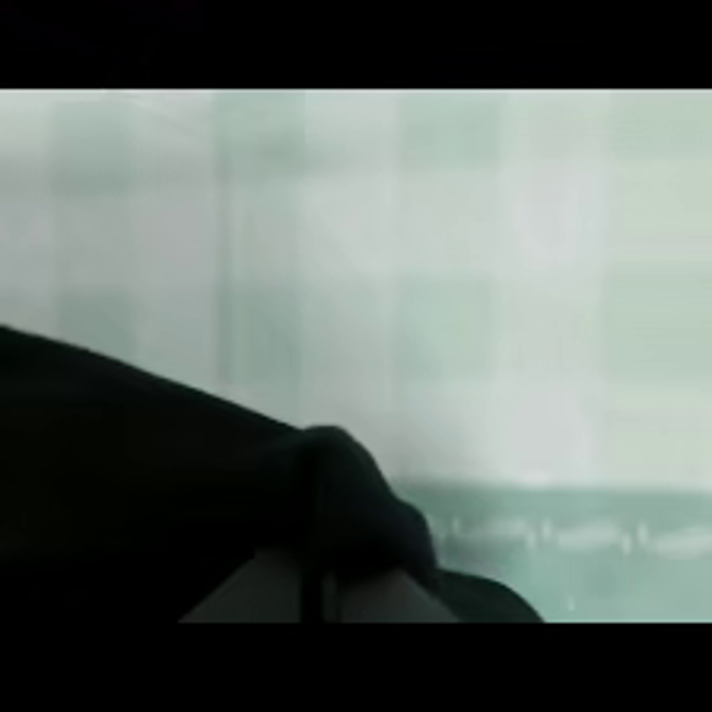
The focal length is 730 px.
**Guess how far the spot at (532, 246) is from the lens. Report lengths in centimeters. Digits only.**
29.3

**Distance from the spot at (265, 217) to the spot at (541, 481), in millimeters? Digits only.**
164

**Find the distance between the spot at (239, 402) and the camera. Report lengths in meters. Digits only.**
0.333

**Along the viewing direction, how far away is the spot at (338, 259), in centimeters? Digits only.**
31.5

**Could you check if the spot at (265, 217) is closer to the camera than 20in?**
yes

